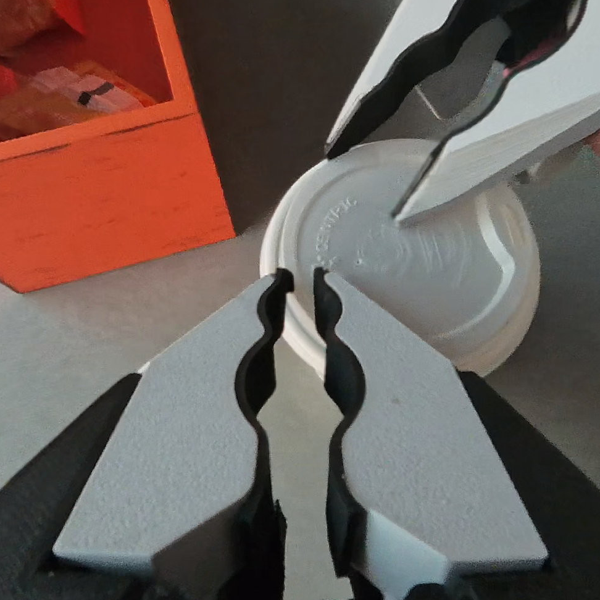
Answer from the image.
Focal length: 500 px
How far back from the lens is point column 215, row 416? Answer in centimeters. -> That's 8.4 centimeters.
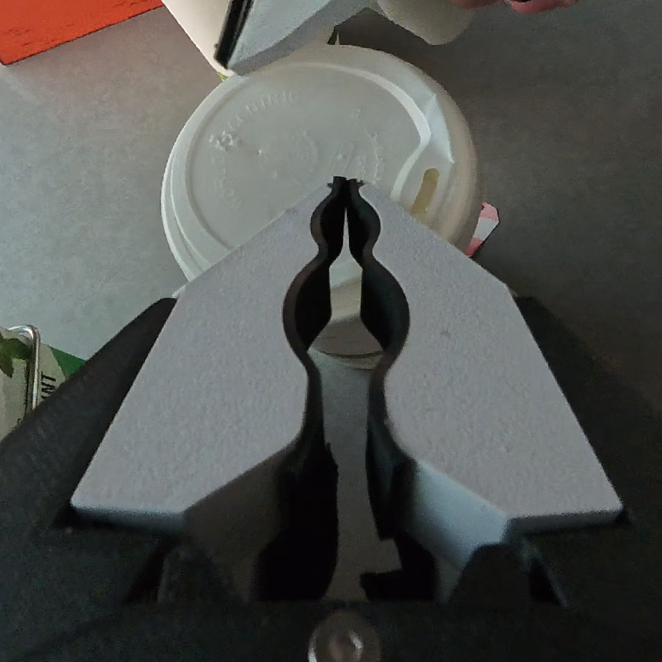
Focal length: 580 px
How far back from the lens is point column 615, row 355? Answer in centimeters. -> That's 23.5 centimeters.
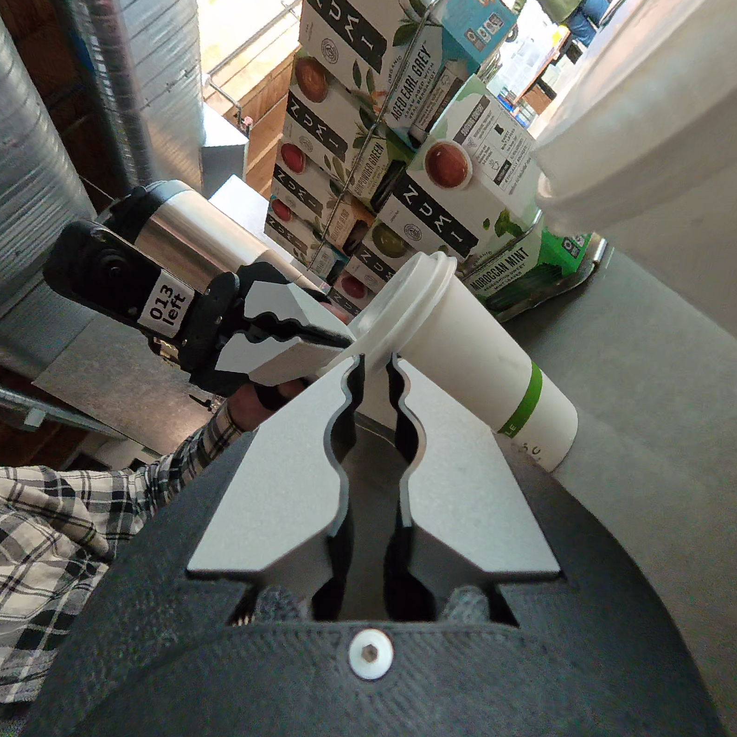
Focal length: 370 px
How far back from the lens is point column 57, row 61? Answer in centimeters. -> That's 239.9 centimeters.
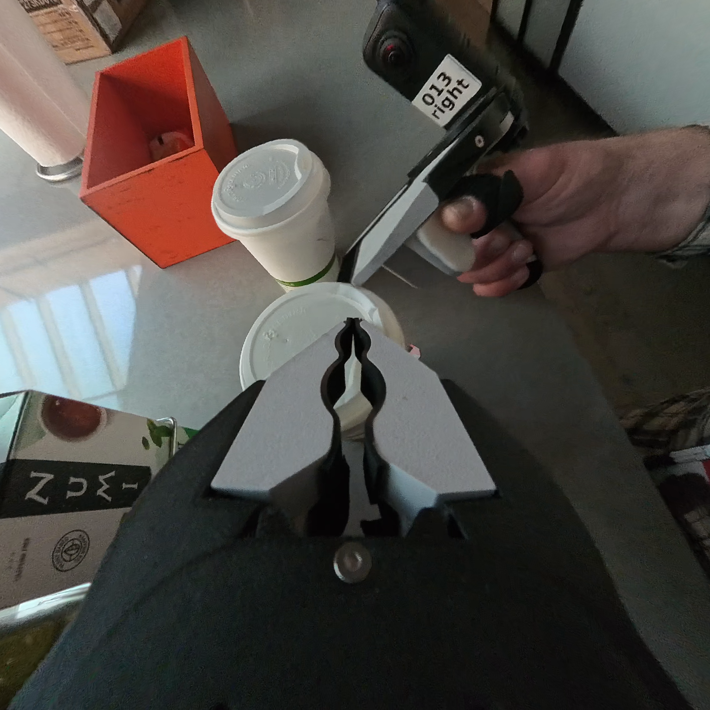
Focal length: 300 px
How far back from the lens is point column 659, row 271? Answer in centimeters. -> That's 134.2 centimeters.
